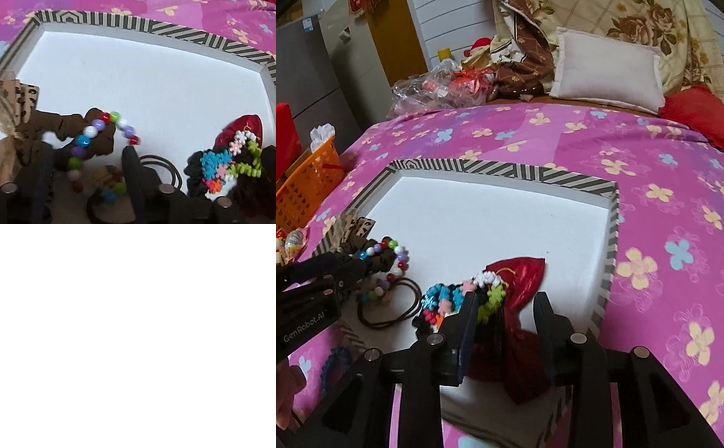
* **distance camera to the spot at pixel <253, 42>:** 31.5 cm
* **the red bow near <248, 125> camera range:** 18.3 cm
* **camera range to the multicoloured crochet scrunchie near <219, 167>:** 15.6 cm
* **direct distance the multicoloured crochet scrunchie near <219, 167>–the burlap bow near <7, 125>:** 17.5 cm
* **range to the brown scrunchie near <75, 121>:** 15.4 cm
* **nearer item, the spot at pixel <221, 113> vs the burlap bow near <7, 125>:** The burlap bow near <7, 125>
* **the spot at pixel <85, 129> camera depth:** 14.8 cm
